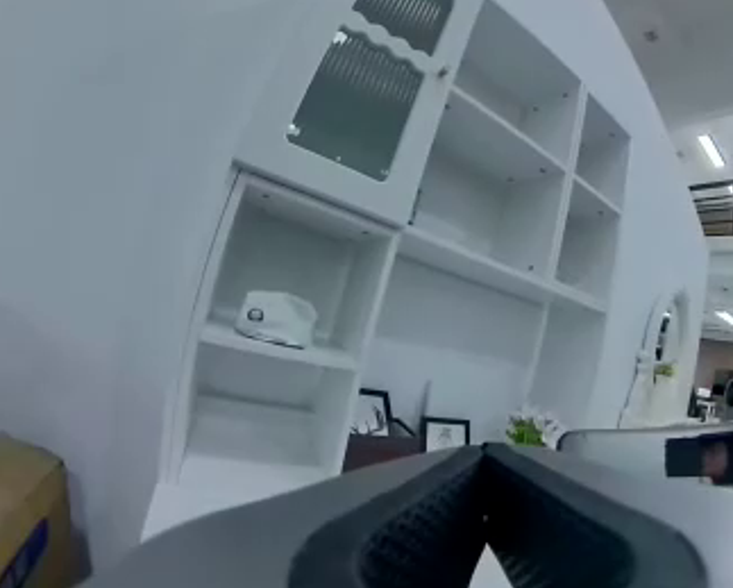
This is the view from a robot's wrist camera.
Where along the depth axis is the point at (273, 316), counting from the camera? 57.8 cm
So how far away from us is point (666, 169) in this picture? 135.5 cm
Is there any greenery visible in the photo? Yes, there is greenery with white flowers near the white shelving.
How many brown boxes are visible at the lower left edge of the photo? There is one brown box at the lower left edge.
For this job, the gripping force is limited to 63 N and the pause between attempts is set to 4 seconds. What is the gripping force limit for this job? 63 N
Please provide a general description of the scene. A large white shelving unit with open compartments and a ribbed glass door stands against a pale wall. A white cap-like object rests on one shelf, and framed pictures and a plant with white flowers are visible lower down. The dark jaws of a gripper appear at the bottom of the view, and a brown box is at the lower left.
